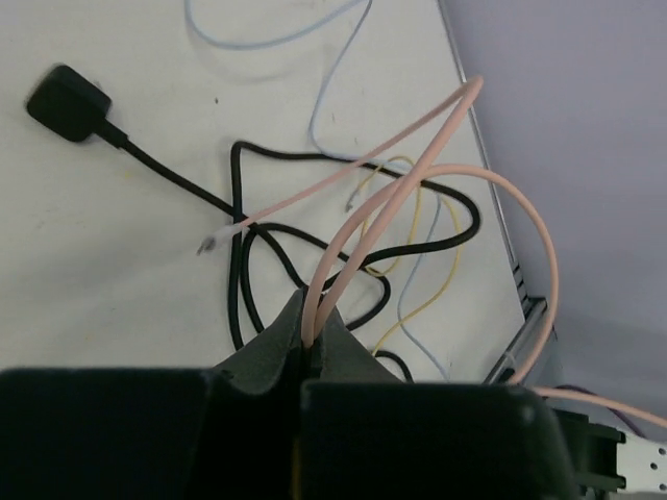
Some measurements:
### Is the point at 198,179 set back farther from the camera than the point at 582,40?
No.

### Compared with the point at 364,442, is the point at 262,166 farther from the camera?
Yes.

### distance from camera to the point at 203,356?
Approx. 30.4 centimeters.

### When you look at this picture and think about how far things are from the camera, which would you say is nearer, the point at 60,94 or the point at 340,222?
The point at 60,94.

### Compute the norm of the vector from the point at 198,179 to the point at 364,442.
Approx. 31.1 centimeters.

